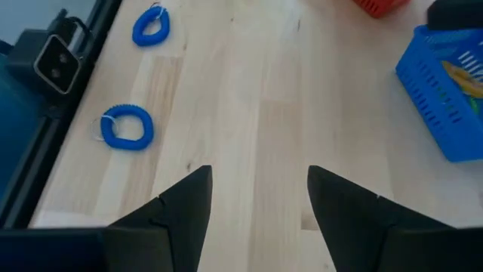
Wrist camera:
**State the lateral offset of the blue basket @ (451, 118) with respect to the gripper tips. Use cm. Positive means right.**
20.1

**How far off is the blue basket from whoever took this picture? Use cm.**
24.3

